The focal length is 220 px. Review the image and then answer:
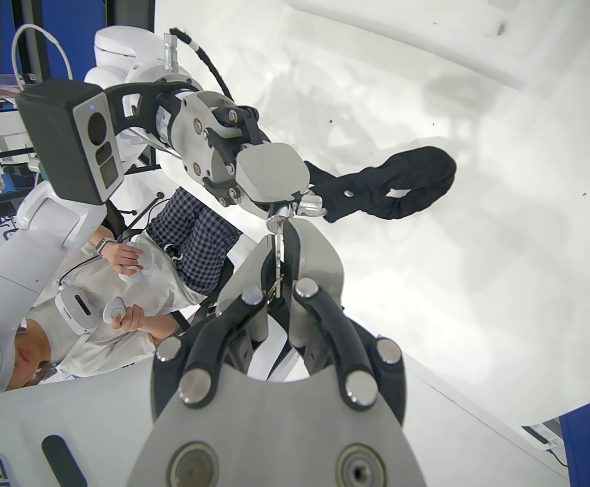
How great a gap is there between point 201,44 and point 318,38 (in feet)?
0.809

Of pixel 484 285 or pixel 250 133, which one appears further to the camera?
pixel 484 285

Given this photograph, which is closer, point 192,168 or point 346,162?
point 192,168

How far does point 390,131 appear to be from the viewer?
28.7 centimetres

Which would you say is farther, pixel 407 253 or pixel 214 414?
pixel 407 253

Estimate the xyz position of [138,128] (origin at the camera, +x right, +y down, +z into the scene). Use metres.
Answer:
(-0.142, -0.100, 0.203)

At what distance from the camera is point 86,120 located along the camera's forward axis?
109 mm

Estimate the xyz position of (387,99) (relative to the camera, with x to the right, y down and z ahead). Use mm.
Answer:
(128, -173, 274)

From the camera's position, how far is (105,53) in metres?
0.199

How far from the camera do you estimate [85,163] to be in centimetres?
11.7

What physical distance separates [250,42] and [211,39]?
0.094 m

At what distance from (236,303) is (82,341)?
0.861 meters

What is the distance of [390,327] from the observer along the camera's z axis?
1.310ft

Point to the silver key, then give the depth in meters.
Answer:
(278, 260), 0.109 meters

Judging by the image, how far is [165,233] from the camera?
84.4cm

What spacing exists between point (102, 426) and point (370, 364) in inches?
13.98

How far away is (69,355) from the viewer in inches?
23.80

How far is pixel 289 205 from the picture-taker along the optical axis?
0.155 meters
